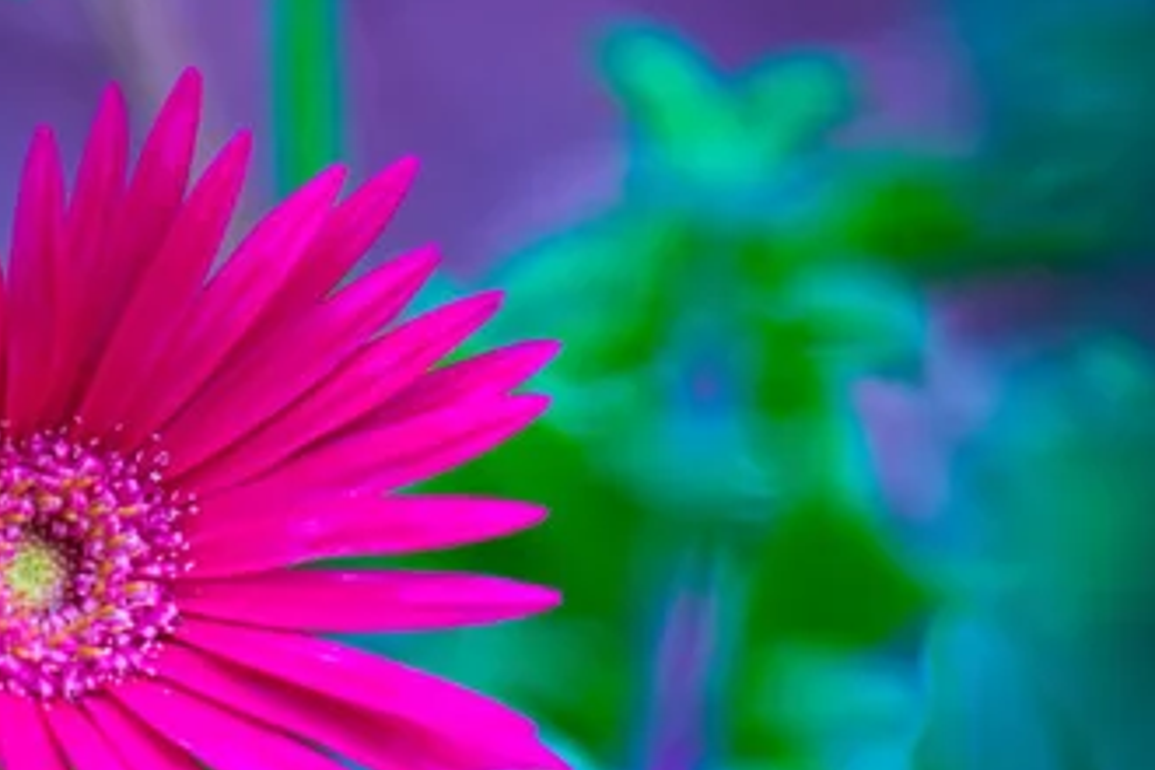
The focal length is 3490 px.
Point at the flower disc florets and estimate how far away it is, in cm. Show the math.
Position in the image: (61, 561)
Edge pixels: (54, 698), (64, 432)
Span in the image = √((64 - 54)² + (698 - 432)²) = 266 px
Real span ≈ 2.6 cm
Distance = focal length × real span / span in the image = 3490 × 2.6 / 266 = 34.1 cm
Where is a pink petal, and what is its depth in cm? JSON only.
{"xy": [383, 694], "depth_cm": 31.0}
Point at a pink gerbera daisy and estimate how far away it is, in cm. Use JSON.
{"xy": [155, 530], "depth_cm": 33.6}
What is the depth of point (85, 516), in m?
0.34
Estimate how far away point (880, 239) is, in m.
0.52
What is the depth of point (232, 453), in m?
0.33
